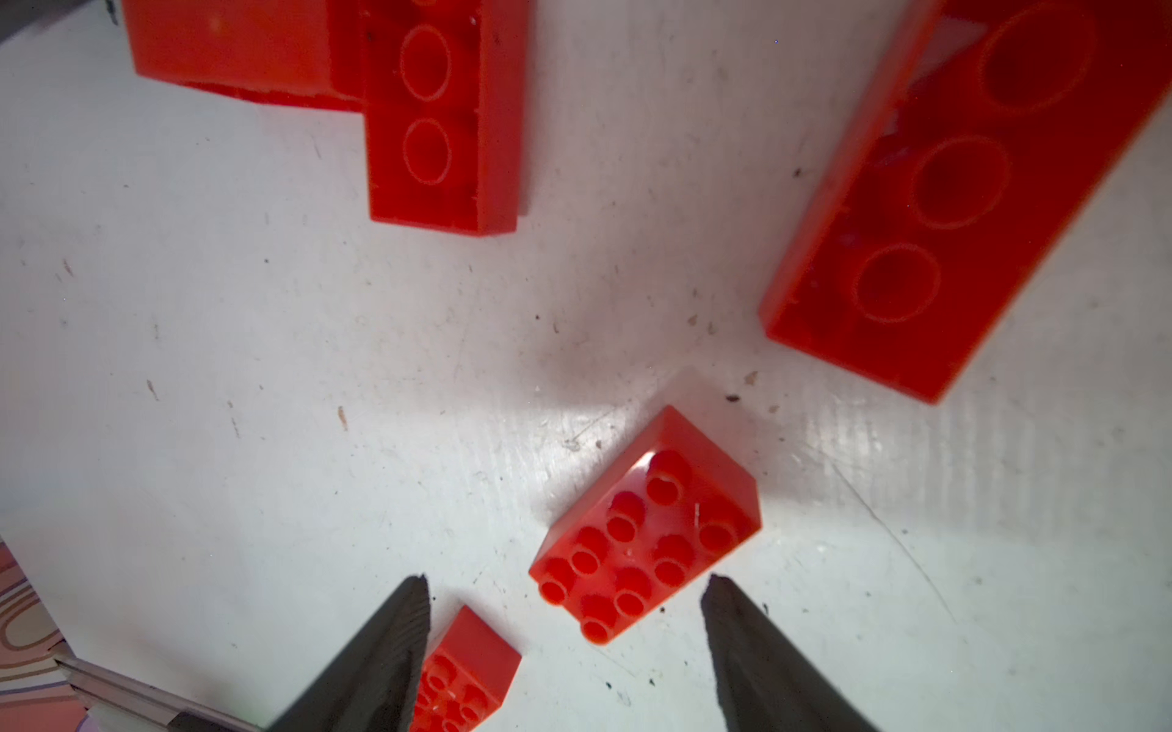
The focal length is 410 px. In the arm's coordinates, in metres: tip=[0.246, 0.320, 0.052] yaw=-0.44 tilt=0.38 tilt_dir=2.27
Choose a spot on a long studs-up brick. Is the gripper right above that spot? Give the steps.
Long studs-up brick: at (647, 540)
Spot straight below the gripper: (599, 538)
Gap right in the picture ≈ 0.013 m
Gap up in the picture ≈ 0.001 m
Picture right, in the arm's axes = (cos(yaw), sin(yaw)) = (cos(-0.44), sin(-0.44)) = (0.905, -0.426)
Picture up, in the arm's axes = (-sin(yaw), cos(yaw)) = (0.426, 0.905)
Move = gap right × picture right + gap up × picture up = 0.013 × (0.905, -0.426) + 0.001 × (0.426, 0.905) = (0.012, -0.005) m
New position = tip + move = (0.246, 0.320) + (0.012, -0.005) = (0.258, 0.315) m
Distance to move = √(0.012² + (-0.005)²) = 0.013 m
Lined up (within 0.02 m)? 0.013 < 0.02, so yes
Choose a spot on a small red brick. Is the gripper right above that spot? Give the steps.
Small red brick: at (468, 667)
Spot straight below the gripper: (599, 538)
Gap right in the picture ≈ -0.051 m
Gap up in the picture ≈ -0.074 m
Picture right, in the arm's axes = (cos(yaw), sin(yaw)) = (cos(-0.44), sin(-0.44)) = (0.905, -0.426)
Picture up, in the arm's axes = (-sin(yaw), cos(yaw)) = (0.426, 0.905)
Move = gap right × picture right + gap up × picture up = -0.051 × (0.905, -0.426) + (-0.074) × (0.426, 0.905) = (-0.078, -0.045) m
New position = tip + move = (0.246, 0.320) + (-0.078, -0.045) = (0.168, 0.275) m
Distance to move = √((-0.078)² + (-0.045)²) = 0.090 m
Lined up (within 0.02 m)? 0.090 ≥ 0.02, so no
